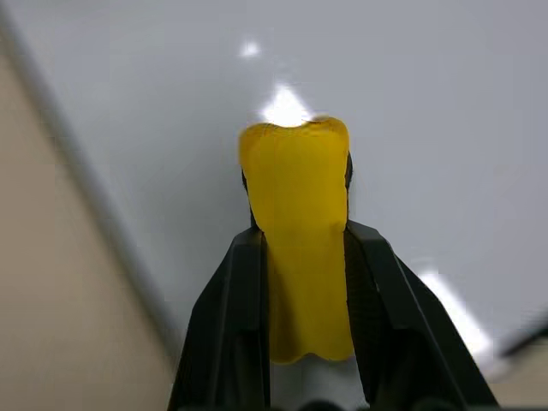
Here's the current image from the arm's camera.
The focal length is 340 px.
Input: From this vantage point, how far off is the point at (278, 260)?
Output: 9.2 centimeters
Input: From this vantage point, how far off is the point at (47, 173)?
Output: 13.5 centimeters
Input: From this vantage point, how far off is the point at (340, 189)?
Output: 9.7 centimeters
Input: From this vantage point, how far off is the point at (54, 67)?
Output: 14.4 centimeters
